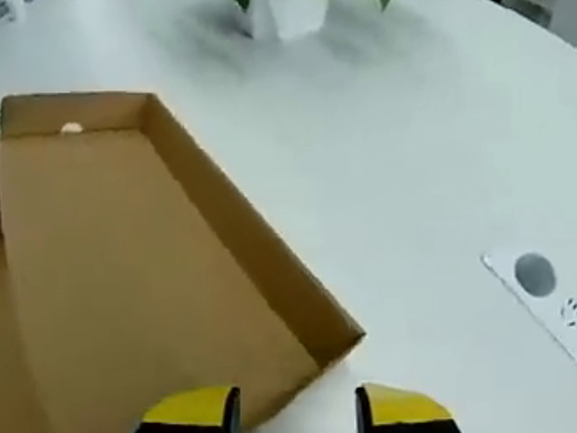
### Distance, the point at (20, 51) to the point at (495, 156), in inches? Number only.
36.8

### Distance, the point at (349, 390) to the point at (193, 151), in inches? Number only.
8.2

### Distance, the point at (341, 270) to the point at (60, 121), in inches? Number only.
11.0

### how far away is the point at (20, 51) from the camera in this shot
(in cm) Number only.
62.3

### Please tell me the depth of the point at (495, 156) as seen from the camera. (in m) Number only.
0.329

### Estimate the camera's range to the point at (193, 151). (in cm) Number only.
28.2

